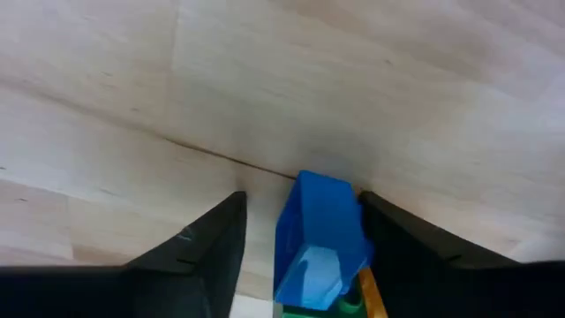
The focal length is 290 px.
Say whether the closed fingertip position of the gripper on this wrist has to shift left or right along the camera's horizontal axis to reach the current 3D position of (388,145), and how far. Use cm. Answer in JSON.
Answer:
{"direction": "right", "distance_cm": 2.4}

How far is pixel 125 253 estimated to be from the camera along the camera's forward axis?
0.130 m

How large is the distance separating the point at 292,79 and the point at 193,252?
51 millimetres

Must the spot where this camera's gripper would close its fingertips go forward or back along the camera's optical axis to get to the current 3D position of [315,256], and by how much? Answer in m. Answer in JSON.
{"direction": "back", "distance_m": 0.035}

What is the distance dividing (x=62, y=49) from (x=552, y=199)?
0.538 ft

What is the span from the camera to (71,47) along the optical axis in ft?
0.254

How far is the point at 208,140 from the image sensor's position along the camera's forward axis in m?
0.093

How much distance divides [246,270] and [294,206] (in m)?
0.059

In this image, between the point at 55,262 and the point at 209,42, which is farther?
the point at 55,262

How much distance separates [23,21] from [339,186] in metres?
0.100

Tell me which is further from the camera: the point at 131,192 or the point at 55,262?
the point at 55,262

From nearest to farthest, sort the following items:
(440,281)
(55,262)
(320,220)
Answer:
(440,281)
(320,220)
(55,262)

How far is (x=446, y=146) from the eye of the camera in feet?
0.296

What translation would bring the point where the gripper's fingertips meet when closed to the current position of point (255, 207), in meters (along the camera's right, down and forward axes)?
(-0.020, 0.000, 0.000)

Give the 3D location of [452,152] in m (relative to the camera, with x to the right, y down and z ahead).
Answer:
(0.055, -0.002, 0.091)

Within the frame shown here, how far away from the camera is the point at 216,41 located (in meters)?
0.075

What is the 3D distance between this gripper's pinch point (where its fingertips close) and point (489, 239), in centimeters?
7.5

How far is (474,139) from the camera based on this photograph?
8.8cm

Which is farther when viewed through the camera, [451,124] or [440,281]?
[451,124]

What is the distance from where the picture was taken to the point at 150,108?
87 millimetres

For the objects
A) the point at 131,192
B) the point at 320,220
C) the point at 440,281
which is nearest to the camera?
the point at 440,281

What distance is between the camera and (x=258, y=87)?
82 millimetres

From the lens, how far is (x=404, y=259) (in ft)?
0.243

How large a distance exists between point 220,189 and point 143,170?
2.8 centimetres

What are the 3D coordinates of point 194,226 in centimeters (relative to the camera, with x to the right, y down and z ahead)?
(-2.3, 1.8, 7.5)

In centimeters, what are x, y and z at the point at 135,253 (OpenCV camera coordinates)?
(-6.6, 4.3, 12.9)
